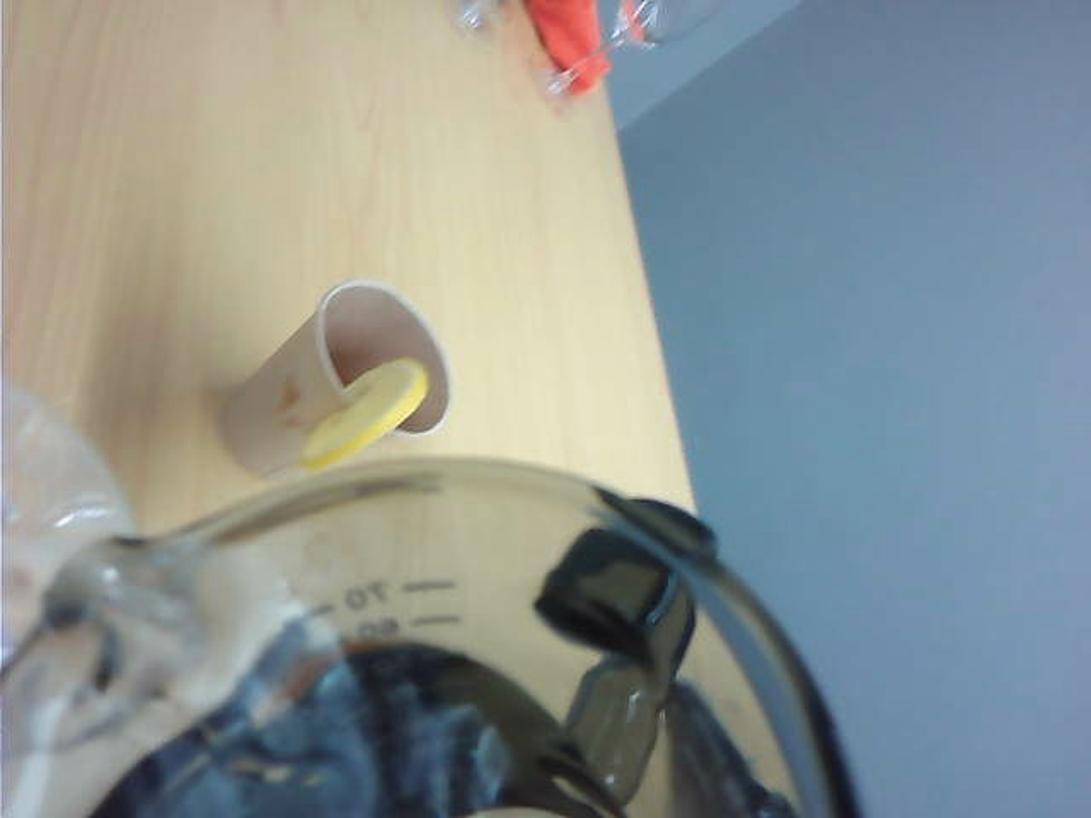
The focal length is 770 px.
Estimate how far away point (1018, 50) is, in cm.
163.0
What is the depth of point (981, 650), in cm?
139.7
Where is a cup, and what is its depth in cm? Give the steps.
Pixel: (362, 328)
Opposite edges: (229, 398), (439, 343)
Apparent size = sqrt((439 - 229)^2 + (398 - 343)^2) = 217 px
Physical size: about 10.3 cm
Depth = focal length * physical size / apparent size = 770 * 10.3 / 217 = 36.5 cm
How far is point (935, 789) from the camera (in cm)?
138.2
